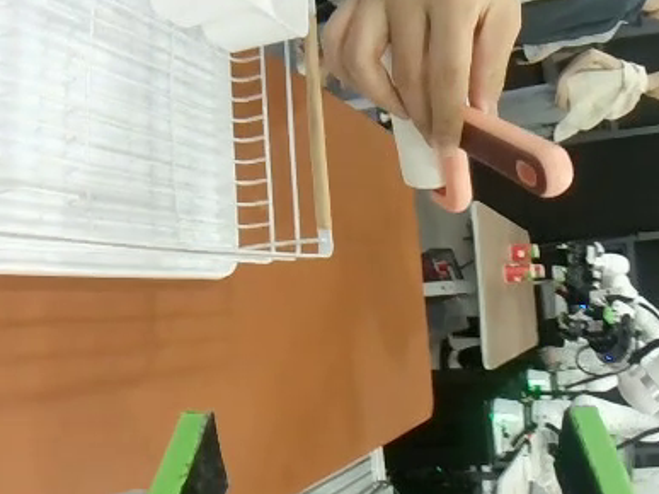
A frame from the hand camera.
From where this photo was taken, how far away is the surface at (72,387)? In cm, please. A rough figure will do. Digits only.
47

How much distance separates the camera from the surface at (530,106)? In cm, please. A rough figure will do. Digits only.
351

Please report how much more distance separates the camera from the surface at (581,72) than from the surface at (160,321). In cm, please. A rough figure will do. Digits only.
240

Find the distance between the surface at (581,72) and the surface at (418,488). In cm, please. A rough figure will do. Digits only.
223

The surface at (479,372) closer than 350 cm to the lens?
yep

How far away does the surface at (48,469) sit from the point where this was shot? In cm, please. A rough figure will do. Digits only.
43

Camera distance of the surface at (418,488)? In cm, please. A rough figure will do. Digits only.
225

